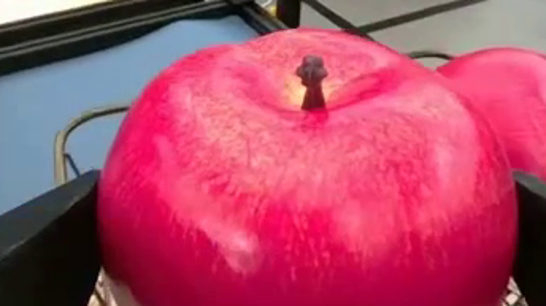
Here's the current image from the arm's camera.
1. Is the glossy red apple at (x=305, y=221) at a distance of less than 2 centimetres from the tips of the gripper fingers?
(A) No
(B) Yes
A
